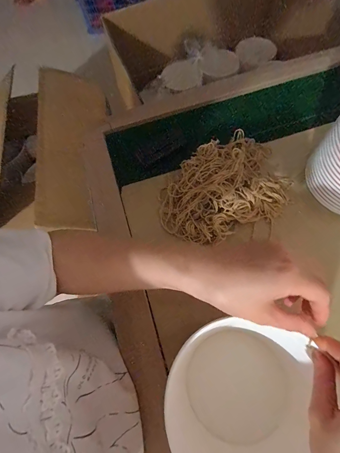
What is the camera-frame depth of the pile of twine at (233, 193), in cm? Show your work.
Edges: (159, 197), (289, 197)
Actual span across the view ≈ 21.5 cm
Apparent span = 289 - 159 = 130 px
Focal length ≈ 250 px
Distance = focal length * actual span / apparent span = 250 * 21.5 / 130 = 41.3 cm
